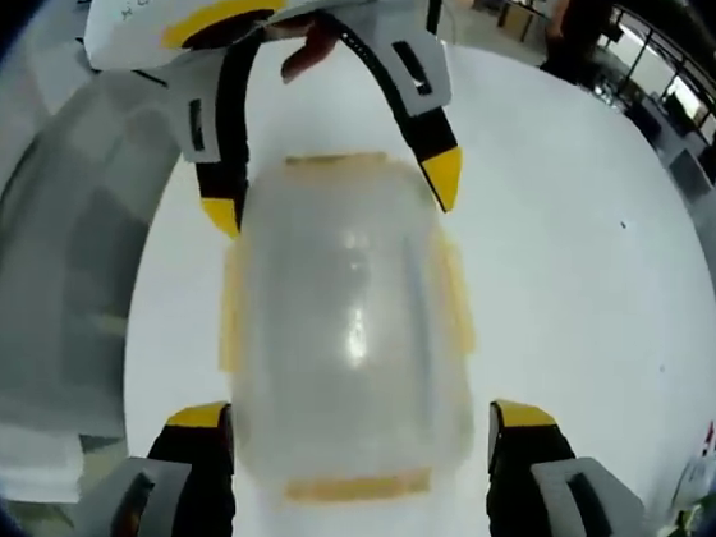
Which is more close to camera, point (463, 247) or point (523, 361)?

point (523, 361)

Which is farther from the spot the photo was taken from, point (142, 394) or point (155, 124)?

point (155, 124)

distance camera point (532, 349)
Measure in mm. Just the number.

181

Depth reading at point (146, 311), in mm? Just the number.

188

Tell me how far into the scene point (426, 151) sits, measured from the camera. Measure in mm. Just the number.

114

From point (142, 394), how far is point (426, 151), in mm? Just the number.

274

